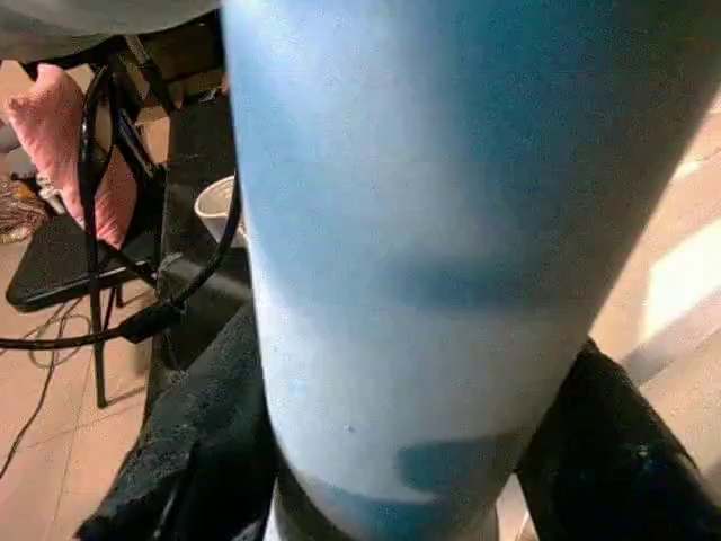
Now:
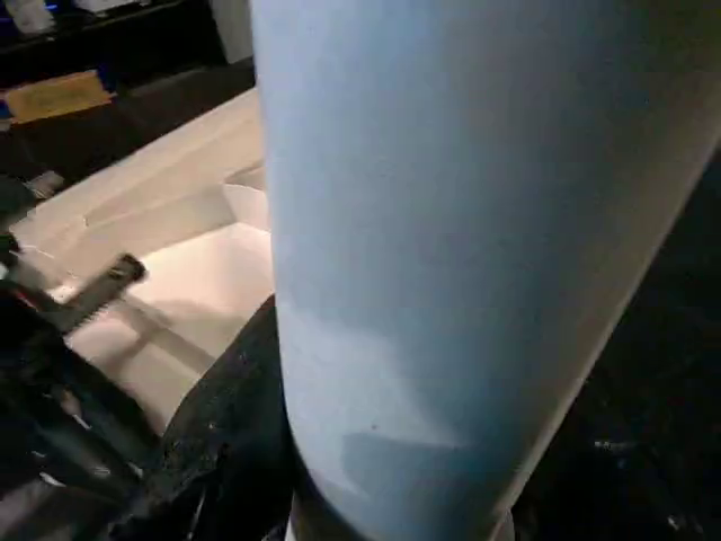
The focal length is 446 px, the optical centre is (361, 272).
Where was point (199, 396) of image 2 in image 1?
on the gripper
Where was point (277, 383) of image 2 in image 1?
on the gripper
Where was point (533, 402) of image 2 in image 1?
on the gripper
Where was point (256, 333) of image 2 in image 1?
on the gripper
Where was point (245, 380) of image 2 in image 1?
on the gripper
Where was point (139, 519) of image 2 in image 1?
on the gripper
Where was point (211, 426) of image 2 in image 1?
on the gripper
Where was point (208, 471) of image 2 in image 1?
on the gripper
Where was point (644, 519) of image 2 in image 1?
on the gripper
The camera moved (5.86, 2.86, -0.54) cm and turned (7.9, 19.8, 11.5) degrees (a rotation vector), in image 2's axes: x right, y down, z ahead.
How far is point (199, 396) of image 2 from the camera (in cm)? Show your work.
In image 1: it moves with the camera, so can't triangulate
Estimated depth ≈ 6.9 cm
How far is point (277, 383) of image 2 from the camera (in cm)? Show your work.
In image 1: it moves with the camera, so can't triangulate
Estimated depth ≈ 7.2 cm
